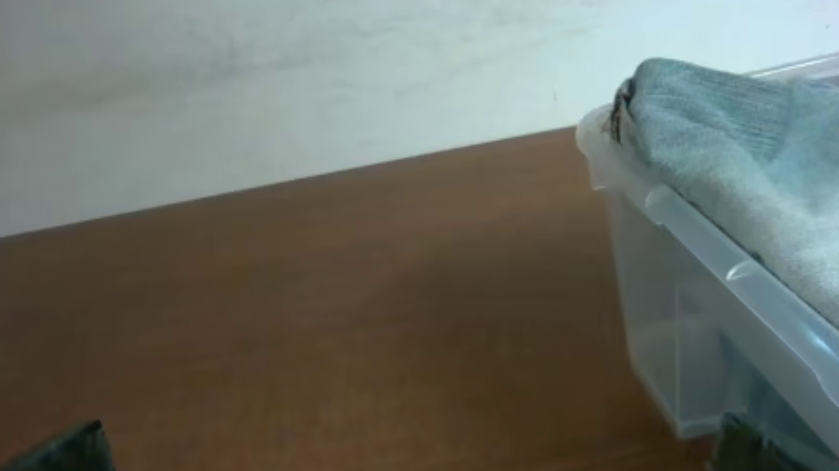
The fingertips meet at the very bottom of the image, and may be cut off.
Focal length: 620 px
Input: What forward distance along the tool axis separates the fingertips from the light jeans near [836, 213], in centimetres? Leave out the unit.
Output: 9.9
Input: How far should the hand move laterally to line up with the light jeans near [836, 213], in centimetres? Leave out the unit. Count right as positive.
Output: +12.8
